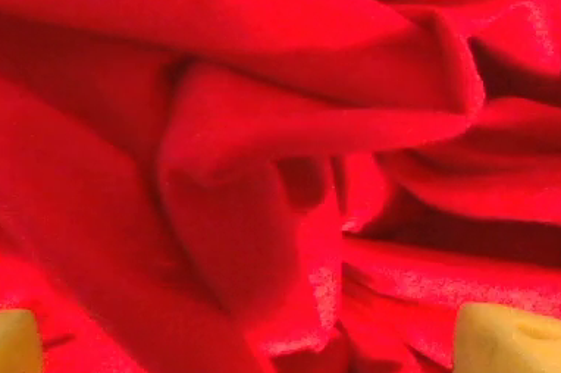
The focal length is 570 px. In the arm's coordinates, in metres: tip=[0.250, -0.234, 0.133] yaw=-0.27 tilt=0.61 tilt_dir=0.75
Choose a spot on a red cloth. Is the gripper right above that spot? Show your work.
Red cloth: at (291, 85)
Spot straight below the gripper: (192, 288)
Offset right in the picture ~ 0.022 m
Offset up in the picture ~ 0.044 m
Picture right, in the arm's axes = (cos(yaw), sin(yaw)) = (cos(-0.27), sin(-0.27)) = (0.964, -0.267)
Picture up, in the arm's axes = (-sin(yaw), cos(yaw)) = (0.267, 0.964)
Move = offset right * picture right + offset up * picture up = 0.022 * (0.964, -0.267) + 0.044 * (0.267, 0.964) = (0.033, 0.037) m
Goal = tip + move = (0.250, -0.234) + (0.033, 0.037) = (0.283, -0.197) m
Distance to move = sqrt(0.033**2 + 0.037**2) = 0.050 m
Lined up (within 0.02 m)? 0.050 >= 0.02, so no
